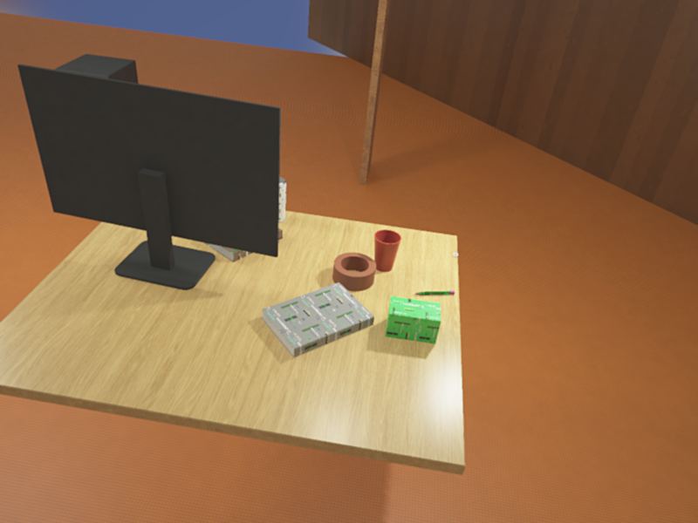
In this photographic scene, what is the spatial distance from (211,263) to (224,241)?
132 millimetres

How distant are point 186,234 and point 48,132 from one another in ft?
1.30

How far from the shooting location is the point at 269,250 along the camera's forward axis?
1.38m

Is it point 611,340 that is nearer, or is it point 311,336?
point 311,336

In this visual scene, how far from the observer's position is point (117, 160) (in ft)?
4.38

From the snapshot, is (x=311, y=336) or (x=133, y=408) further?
(x=311, y=336)

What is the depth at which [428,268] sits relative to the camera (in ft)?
5.21

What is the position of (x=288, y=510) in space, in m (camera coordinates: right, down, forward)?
(-0.178, 0.730, 1.643)

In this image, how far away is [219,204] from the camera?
1.34m

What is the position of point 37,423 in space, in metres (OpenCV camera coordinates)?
(-1.009, 0.524, 1.814)

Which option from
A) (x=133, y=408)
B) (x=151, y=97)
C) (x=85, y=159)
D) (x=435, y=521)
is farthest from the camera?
(x=435, y=521)

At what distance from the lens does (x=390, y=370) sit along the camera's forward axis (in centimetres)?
124.6

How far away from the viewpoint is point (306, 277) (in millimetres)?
1499

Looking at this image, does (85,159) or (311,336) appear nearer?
(311,336)

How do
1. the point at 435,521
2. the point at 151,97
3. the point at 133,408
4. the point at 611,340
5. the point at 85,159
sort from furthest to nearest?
the point at 611,340 > the point at 435,521 > the point at 85,159 > the point at 151,97 > the point at 133,408

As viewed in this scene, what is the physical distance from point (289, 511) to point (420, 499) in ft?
1.31

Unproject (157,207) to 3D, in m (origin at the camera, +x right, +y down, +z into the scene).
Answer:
(-0.462, -0.131, 1.352)

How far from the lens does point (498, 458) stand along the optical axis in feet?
6.10

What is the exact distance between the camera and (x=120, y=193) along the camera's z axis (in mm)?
1387

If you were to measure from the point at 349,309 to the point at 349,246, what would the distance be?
32.3 centimetres

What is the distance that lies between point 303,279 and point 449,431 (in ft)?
1.88

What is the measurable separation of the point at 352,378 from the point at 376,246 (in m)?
0.42

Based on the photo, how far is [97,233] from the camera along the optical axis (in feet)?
5.20
